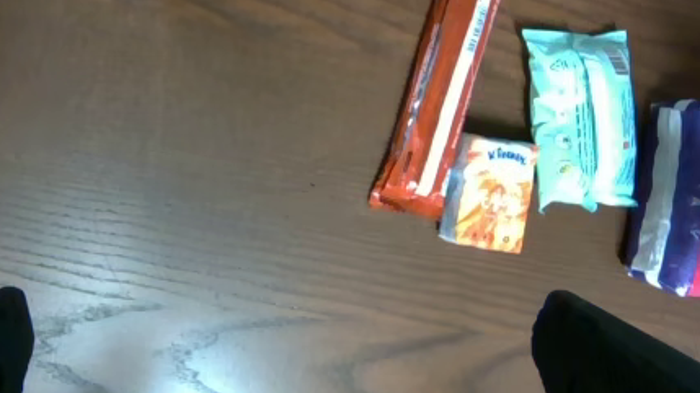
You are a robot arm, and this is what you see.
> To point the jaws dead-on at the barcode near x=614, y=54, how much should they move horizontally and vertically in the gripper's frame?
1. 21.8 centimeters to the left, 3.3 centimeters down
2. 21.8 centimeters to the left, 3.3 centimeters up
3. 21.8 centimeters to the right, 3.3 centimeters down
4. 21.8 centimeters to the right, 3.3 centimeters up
3.
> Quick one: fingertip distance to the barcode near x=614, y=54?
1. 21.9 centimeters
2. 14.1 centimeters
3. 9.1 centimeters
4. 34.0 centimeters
4.
